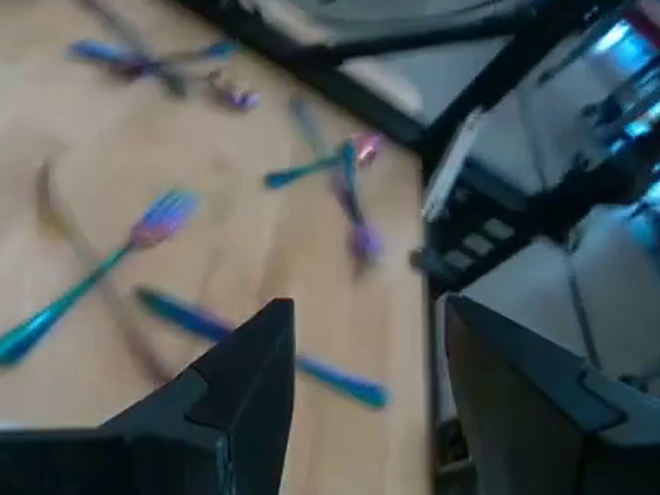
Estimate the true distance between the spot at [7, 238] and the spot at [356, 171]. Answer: ~15.5 in.
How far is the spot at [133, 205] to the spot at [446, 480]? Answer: ~13.5 in.
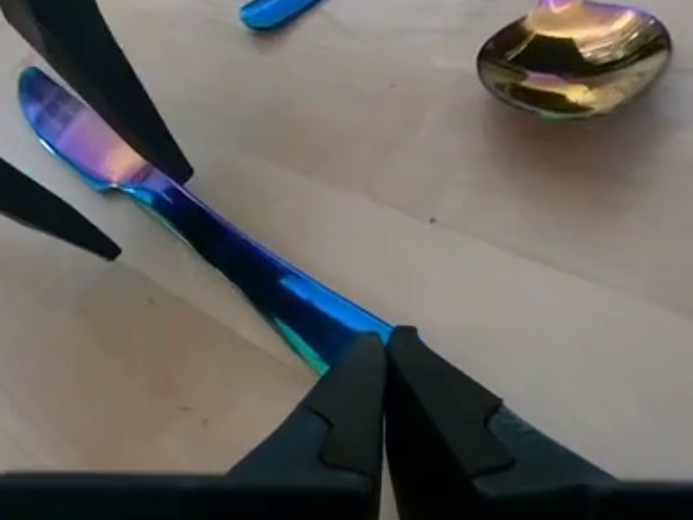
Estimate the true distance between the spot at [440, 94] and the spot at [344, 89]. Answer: ~1.2 in.
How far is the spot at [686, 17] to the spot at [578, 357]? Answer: ~3.8 in.
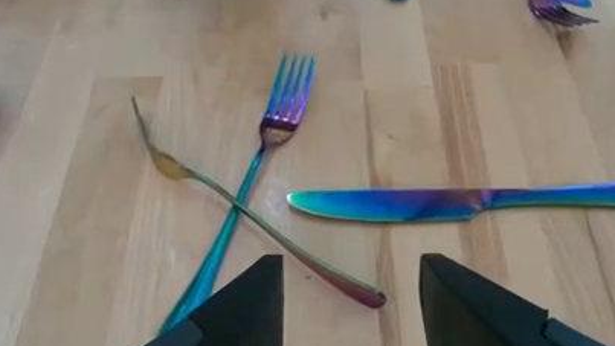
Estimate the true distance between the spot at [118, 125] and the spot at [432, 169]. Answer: ~8.0 in.
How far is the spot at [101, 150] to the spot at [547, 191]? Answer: ~10.7 in.
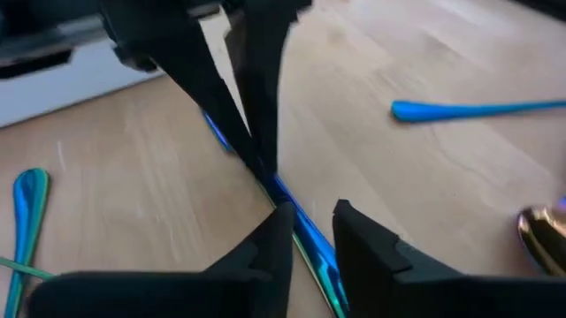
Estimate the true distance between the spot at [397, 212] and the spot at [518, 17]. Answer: ~9.9 in.
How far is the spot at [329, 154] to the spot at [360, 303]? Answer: ~4.4 in.
